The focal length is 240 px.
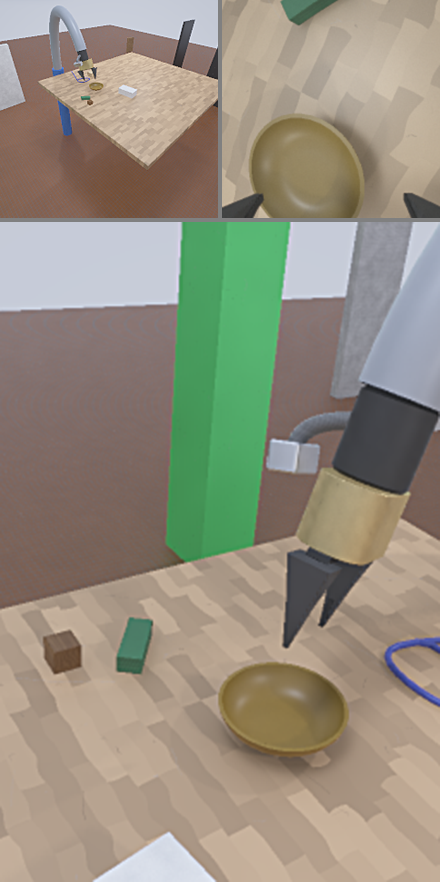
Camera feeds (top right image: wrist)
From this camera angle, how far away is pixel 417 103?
15.5 centimetres

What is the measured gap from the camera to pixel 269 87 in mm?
202

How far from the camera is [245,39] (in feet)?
0.698

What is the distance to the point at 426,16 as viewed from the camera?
15.0 centimetres

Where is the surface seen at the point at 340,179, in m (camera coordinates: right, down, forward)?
(0.007, 0.053, 0.174)

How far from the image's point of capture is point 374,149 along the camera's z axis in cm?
16.7

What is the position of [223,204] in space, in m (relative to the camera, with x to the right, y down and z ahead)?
(-0.125, 0.105, 0.234)

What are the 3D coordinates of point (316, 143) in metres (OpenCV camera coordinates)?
(-0.011, 0.026, 0.180)

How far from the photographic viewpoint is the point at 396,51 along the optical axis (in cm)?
16.0

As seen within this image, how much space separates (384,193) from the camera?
0.540 ft

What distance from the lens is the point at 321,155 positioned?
0.179 metres

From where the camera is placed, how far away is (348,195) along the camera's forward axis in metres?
0.167
